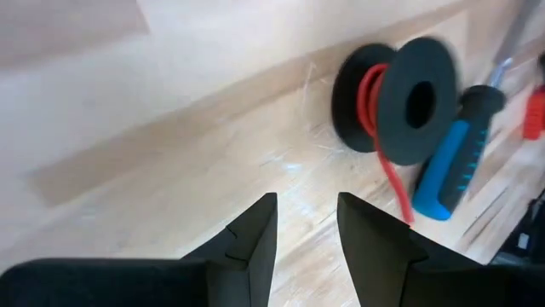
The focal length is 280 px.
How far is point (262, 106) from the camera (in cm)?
13.1
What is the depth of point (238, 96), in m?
0.122
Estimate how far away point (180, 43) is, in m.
0.103
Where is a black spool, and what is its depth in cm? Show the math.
Location: (419, 93)
Edges: (332, 101), (456, 101)
Size in pixels = 456 − 332 = 124 px
Actual size ≈ 7.1 cm
Distance from the camera = focal length × actual size ÷ size in pixels = 280 × 7.1 ÷ 124 = 16.0 cm
